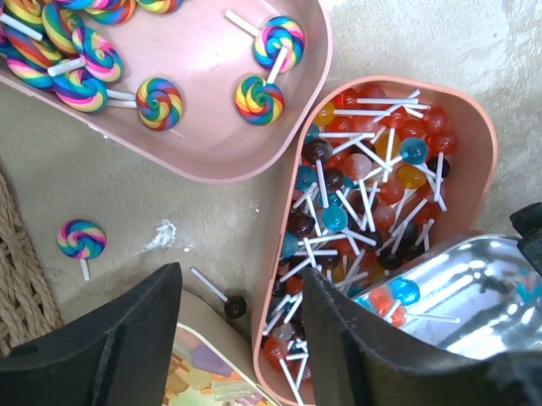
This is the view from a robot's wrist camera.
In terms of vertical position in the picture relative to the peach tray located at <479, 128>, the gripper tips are further down.
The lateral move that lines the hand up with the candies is 6.3 cm to the right.
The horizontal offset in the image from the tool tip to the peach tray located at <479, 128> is 11.6 cm to the right.
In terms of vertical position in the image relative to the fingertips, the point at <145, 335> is further down.
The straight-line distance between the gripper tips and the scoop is 11.1 cm.
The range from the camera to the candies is 20.3 cm.
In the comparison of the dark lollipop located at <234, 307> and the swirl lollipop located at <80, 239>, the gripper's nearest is the dark lollipop.
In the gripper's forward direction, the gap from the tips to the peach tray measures 7.5 cm.
